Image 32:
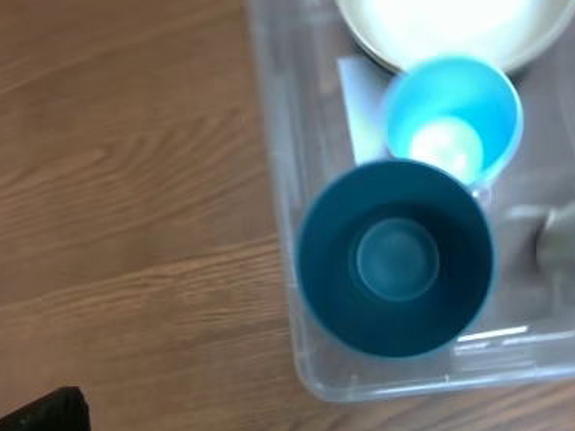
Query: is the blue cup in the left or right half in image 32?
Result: right
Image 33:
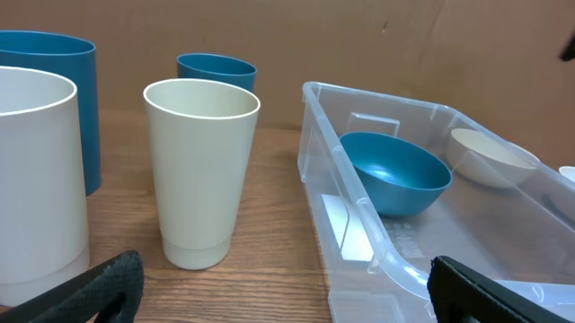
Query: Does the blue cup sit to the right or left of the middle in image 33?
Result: left
